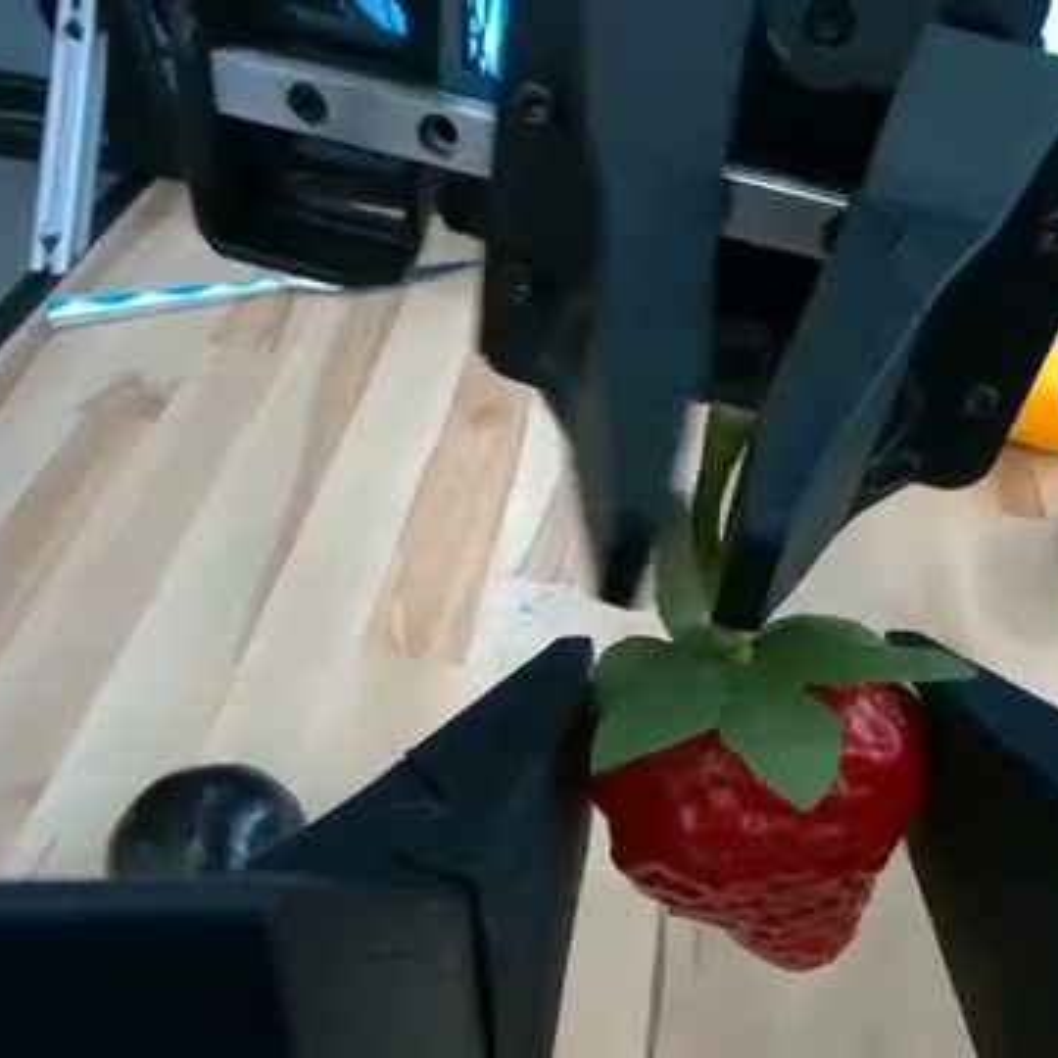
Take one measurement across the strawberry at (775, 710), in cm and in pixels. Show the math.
Real size ≈ 3.2 cm
Edge pixels: (628, 641), (921, 779)
Apparent size = √((921 - 628)² + (779 - 641)²) = 324 px
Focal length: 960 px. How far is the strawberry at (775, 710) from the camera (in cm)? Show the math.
Depth = focal length × real size / apparent size = 960 × 3.2 / 324 = 9.5 cm
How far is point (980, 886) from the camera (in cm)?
8.1
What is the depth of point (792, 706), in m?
0.090
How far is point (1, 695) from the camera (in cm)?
35.8
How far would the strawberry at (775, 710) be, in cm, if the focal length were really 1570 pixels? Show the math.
Depth = focal length × real size / apparent size = 1570 × 3.2 / 324 = 15.5 cm
